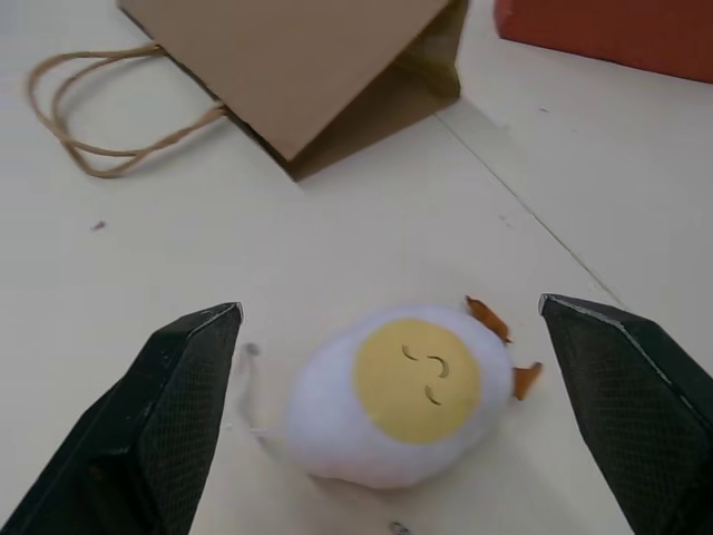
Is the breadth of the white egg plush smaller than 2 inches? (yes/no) No
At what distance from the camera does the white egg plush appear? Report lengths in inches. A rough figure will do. 6
